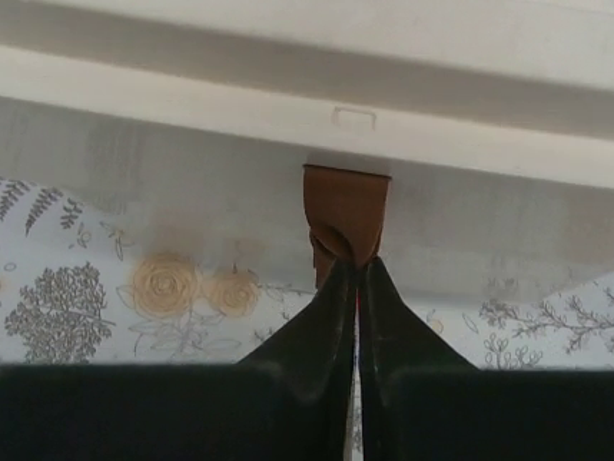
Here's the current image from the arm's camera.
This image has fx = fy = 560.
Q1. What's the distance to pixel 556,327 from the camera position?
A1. 32.8cm

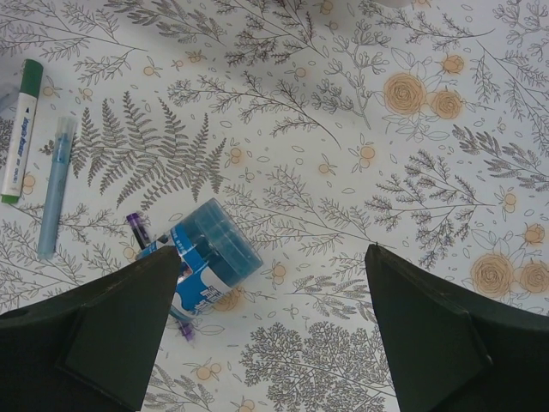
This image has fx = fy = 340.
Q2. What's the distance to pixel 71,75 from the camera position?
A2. 29.2cm

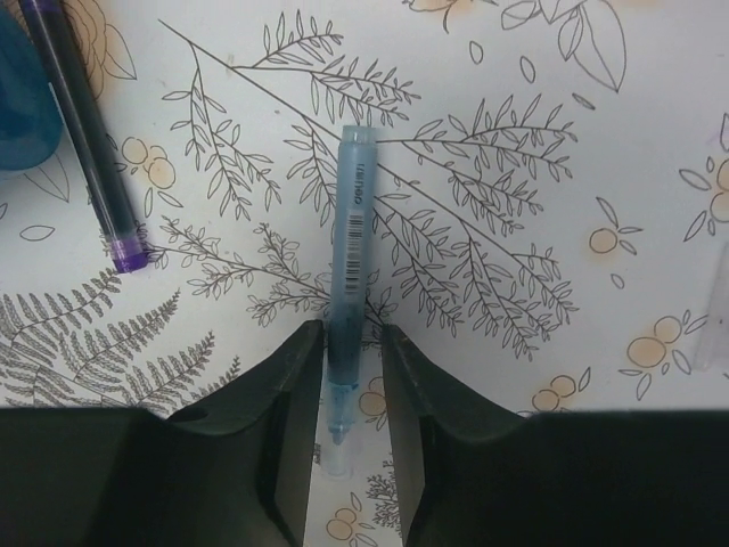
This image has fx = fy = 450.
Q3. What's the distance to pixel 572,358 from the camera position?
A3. 15.2cm

